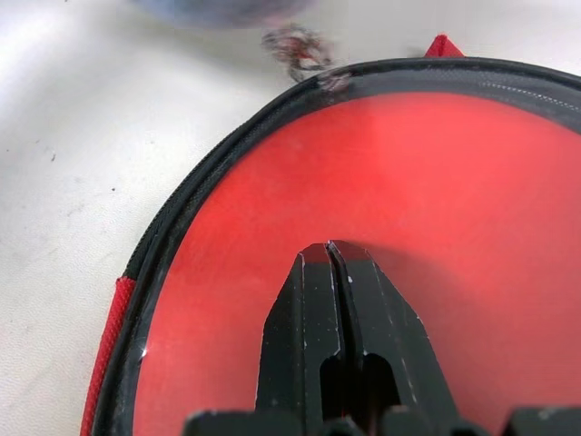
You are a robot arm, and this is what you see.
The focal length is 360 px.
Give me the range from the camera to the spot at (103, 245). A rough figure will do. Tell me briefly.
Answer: Estimated at 13 centimeters.
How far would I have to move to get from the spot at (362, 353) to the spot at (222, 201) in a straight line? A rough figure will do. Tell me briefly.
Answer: Straight line: 7 centimeters.
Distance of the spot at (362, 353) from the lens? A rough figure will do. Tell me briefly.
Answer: 6 centimeters from the camera.
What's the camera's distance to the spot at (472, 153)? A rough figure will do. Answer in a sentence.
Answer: It's 11 centimeters away.
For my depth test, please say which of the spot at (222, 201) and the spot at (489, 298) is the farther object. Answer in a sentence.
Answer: It would be the spot at (222, 201).
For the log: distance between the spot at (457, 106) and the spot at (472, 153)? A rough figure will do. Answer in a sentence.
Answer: I'd say 2 centimeters.
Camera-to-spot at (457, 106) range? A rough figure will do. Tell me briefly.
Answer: Close to 12 centimeters.
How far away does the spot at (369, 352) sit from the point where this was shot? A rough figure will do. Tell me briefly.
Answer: 6 centimeters or so.
